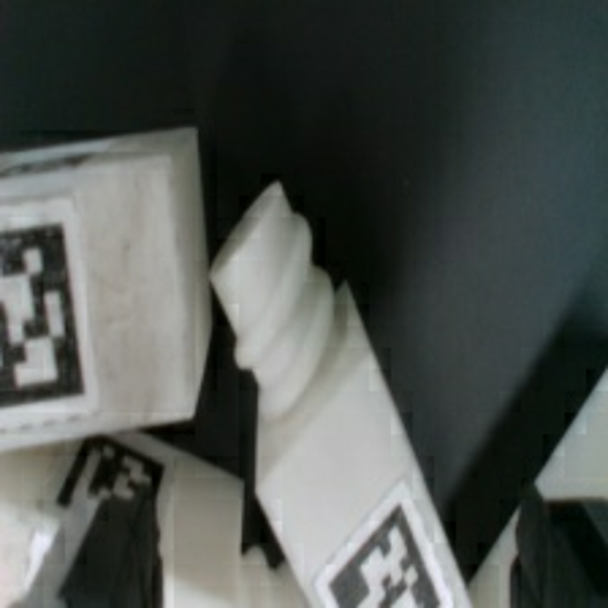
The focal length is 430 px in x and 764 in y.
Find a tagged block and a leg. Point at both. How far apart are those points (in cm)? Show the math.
Tagged block: pixel (82, 272), depth: about 8.2 cm
Leg: pixel (313, 381), depth: about 9.5 cm
Gap in the image plane: about 4.6 cm
Depth gap = 9.5 - 8.2 = 1.3 cm
Total distance = sqrt(gap in the image plane^2 + depth gap^2) = sqrt(4.6^2 + 1.3^2) = 4.8 cm
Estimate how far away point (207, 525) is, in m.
0.110
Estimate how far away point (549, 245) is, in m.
0.123
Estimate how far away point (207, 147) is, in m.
0.109
